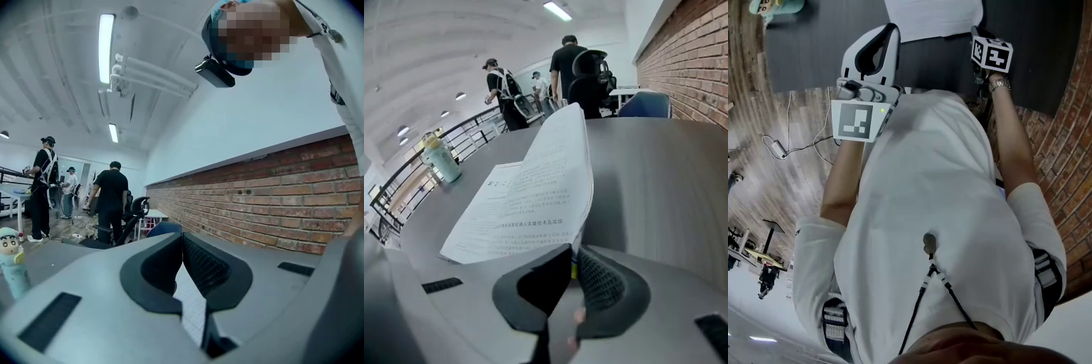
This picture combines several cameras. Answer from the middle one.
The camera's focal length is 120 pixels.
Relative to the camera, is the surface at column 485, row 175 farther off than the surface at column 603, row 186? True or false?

True

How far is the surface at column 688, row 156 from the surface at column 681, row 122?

~28.9 centimeters

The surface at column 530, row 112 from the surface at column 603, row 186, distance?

~283.5 centimeters

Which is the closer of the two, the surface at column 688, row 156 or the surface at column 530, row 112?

The surface at column 688, row 156

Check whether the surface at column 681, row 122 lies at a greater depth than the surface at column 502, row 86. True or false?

False

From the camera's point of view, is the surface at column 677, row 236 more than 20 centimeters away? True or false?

False

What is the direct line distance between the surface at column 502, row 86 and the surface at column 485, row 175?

~225.0 centimeters

